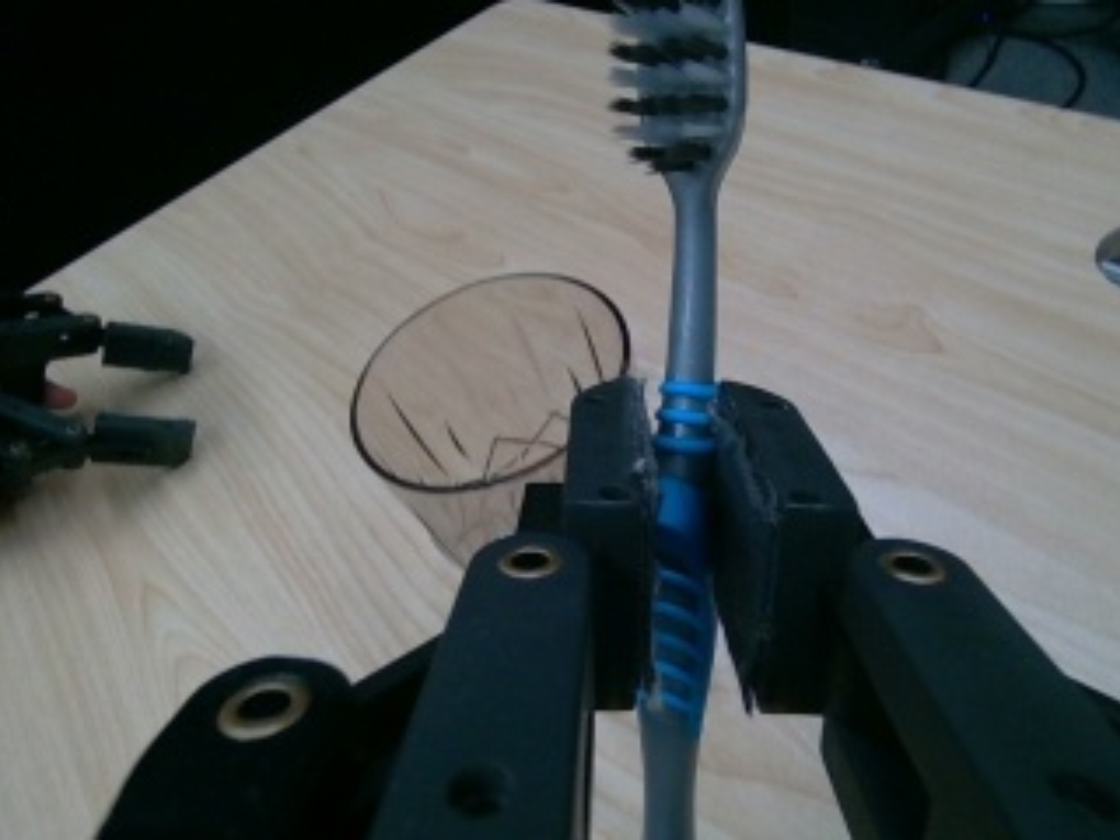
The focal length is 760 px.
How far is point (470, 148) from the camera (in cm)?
49.1
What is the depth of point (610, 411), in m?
0.098
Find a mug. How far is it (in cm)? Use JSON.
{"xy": [477, 421], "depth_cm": 24.6}
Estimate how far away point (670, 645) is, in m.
0.090
